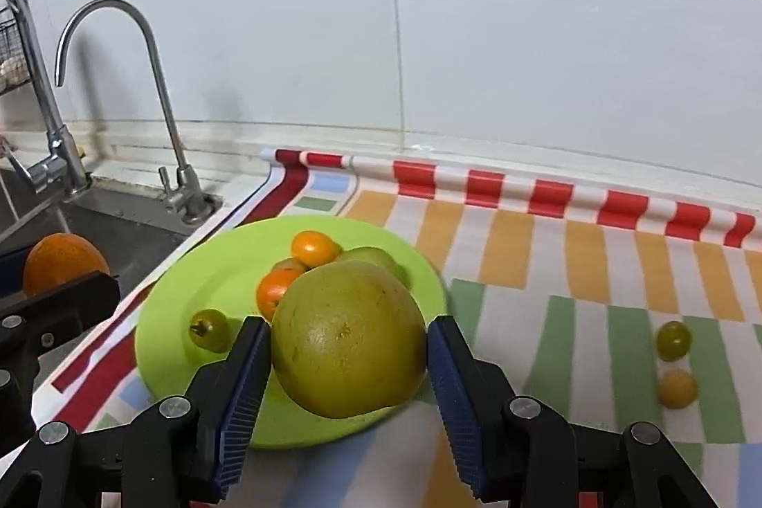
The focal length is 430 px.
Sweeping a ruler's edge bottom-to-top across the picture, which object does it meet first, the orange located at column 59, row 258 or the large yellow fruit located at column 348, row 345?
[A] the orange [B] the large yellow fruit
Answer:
B
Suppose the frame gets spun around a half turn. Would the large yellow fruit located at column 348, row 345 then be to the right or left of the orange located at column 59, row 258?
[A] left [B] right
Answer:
A
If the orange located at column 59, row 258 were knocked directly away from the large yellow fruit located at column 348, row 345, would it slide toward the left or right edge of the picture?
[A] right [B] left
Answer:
B
